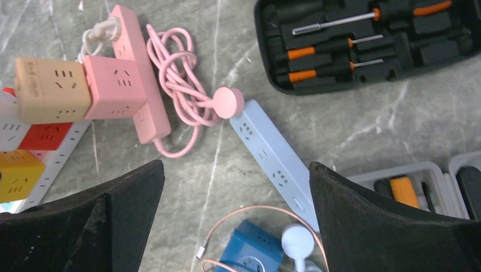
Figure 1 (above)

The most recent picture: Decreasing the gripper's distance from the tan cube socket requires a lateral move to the left.
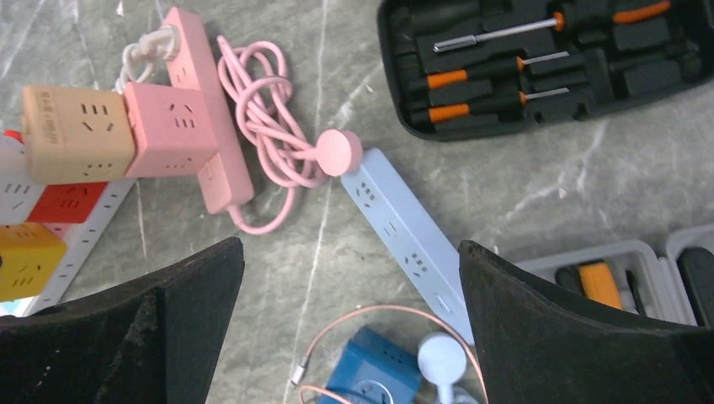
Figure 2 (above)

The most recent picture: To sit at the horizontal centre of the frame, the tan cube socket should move right.
